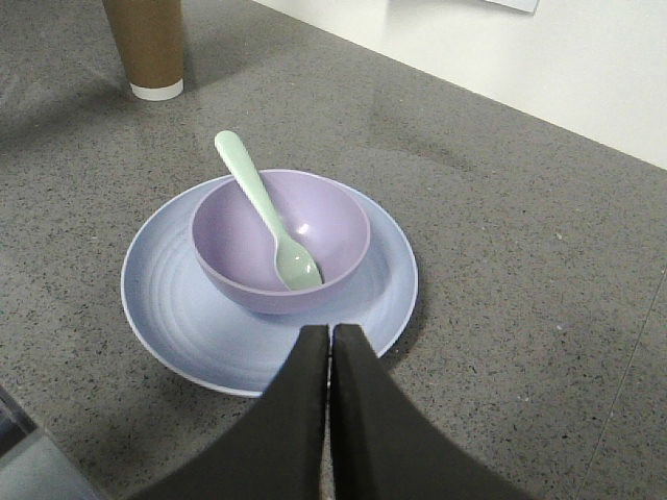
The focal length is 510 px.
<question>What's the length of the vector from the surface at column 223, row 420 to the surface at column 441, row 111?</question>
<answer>Taking depth into account, the surface at column 223, row 420 and the surface at column 441, row 111 are 0.443 m apart.</answer>
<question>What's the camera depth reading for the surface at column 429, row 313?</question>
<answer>The scene depth at the surface at column 429, row 313 is 0.401 m.</answer>
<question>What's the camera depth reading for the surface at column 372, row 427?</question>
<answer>By my estimate, the surface at column 372, row 427 is 0.076 m from the camera.</answer>
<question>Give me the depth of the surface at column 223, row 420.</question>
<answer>In this image, the depth of the surface at column 223, row 420 is roughly 0.327 m.</answer>
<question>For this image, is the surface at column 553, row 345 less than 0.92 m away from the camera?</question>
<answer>yep</answer>
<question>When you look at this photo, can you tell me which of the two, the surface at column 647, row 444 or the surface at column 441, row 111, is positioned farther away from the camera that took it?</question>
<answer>Of the surface at column 647, row 444 and the surface at column 441, row 111, the one farther from the camera is the surface at column 441, row 111.</answer>
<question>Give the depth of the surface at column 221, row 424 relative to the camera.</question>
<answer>The distance from the camera to the surface at column 221, row 424 is 0.325 m.</answer>
